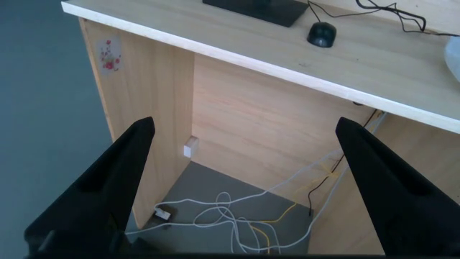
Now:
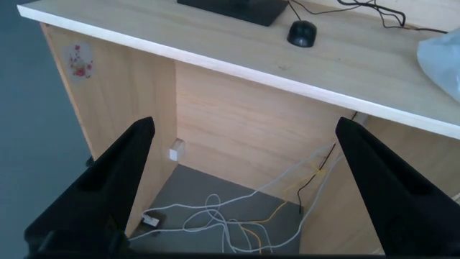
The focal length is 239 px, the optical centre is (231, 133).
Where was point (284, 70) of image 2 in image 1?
[304, 67]
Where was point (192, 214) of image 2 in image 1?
[203, 210]
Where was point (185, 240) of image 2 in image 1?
[195, 235]
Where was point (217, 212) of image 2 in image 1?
[227, 210]
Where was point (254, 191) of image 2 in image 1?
[264, 191]
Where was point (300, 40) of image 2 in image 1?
[320, 40]
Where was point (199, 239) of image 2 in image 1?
[208, 235]
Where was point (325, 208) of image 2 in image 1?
[335, 211]
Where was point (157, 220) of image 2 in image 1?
[168, 214]
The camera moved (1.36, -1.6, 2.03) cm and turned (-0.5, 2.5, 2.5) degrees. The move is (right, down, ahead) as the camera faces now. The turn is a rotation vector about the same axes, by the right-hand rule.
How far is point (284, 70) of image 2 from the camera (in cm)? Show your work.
In image 1: (304, 67)
Lens distortion: small
With the camera's turn undone = (304, 67) rotated by (0.5, -2.5, -2.5) degrees = (290, 63)
Shift in y = 63 - 70 = -7 px, too small to triangulate
Depth ≈ 32.8 cm
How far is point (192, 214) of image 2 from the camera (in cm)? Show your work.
In image 1: (203, 210)
Lens distortion: small
With the camera's turn undone = (203, 210) rotated by (0.5, -2.5, -2.5) degrees = (196, 210)
Shift in x = 196 - 192 = 4 px, too small to triangulate
Depth ≈ 119.2 cm
